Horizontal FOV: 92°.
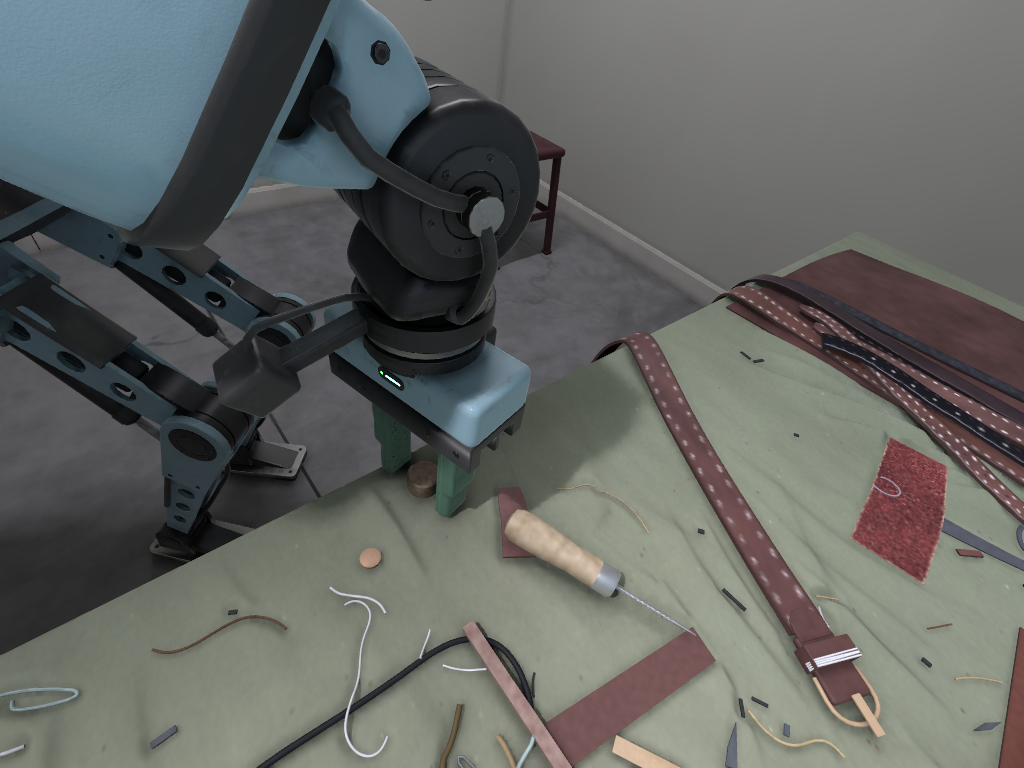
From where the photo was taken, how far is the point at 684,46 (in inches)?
64.97

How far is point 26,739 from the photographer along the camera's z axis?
8.97 inches

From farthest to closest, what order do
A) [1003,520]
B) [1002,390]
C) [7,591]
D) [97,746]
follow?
[7,591] → [1002,390] → [1003,520] → [97,746]

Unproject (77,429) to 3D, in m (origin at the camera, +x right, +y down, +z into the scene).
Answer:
(-1.033, 0.108, 1.182)

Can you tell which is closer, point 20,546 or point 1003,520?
point 1003,520

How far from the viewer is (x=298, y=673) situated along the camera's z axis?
0.856ft

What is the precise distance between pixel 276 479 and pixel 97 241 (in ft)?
1.973

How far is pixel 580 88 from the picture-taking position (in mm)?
2027

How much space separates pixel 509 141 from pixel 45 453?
1442mm

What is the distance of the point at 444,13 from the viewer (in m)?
2.009

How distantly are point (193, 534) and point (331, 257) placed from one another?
117.1 centimetres

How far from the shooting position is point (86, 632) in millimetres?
263

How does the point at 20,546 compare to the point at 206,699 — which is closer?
the point at 206,699

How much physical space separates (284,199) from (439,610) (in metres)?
2.156

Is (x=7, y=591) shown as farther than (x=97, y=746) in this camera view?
Yes

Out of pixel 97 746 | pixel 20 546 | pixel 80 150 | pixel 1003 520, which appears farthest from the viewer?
pixel 20 546

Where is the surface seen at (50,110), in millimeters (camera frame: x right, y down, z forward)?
(-87, -52, 94)

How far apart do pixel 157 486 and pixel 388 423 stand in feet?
3.536

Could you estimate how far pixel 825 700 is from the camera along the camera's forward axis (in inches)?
11.13

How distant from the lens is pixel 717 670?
288mm

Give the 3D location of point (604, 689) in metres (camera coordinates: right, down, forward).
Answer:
(0.051, 0.168, 0.273)

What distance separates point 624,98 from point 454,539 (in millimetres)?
2017

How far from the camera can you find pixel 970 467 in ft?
1.424
